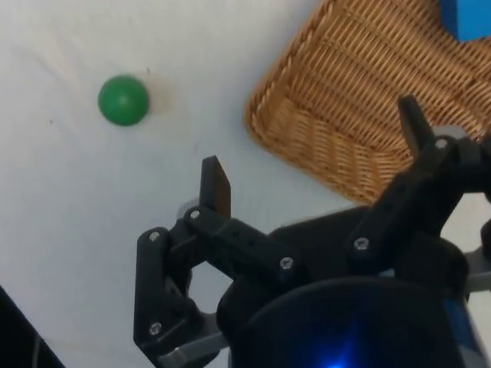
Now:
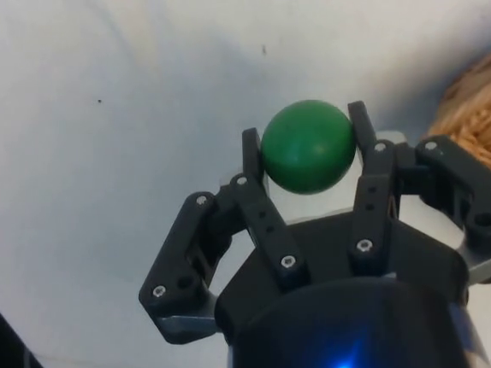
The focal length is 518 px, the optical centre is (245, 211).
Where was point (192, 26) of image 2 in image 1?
[97, 59]
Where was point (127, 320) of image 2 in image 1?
[109, 302]
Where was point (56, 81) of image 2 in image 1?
[20, 110]
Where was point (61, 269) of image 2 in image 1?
[51, 259]
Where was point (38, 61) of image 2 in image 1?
[7, 98]
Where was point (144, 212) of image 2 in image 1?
[100, 203]
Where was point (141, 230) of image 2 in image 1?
[101, 219]
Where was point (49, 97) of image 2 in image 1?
[17, 122]
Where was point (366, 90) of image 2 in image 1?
[226, 89]
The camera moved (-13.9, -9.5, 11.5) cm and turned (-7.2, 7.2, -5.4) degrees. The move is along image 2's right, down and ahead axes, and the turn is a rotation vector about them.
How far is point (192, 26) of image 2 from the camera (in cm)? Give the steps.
Match in image 1: (97, 59)
Lens distortion: small
With the camera's turn undone = (97, 59) rotated by (7.2, -7.2, 5.4) degrees = (34, -42)
Parallax in x = 34 - 192 = -158 px
Pixels from centre = 34 - 245 = -211 px
Depth = (focal length · move right - pixels from centre · move ahead) / parallax = (518 · (-13.9) - (-211) · 11.5) / (-158) = (-7200.2 - (-2426.5)) / (-158) = -4773.7 / (-158) = 30.2 cm
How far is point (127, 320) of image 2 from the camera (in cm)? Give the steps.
Match in image 1: (109, 302)
Lens distortion: small
With the camera's turn undone = (109, 302) rotated by (7.2, -7.2, 5.4) degrees = (34, 222)
Parallax in y = 222 - 320 = -98 px
Pixels from centre = 222 - 211 = 11 px
Depth = (focal length · move down - pixels from centre · move ahead) / parallax = (518 · (-9.5) - 11 · 11.5) / (-98) = (-4921 - 126.5) / (-98) = -5047.5 / (-98) = 51.5 cm
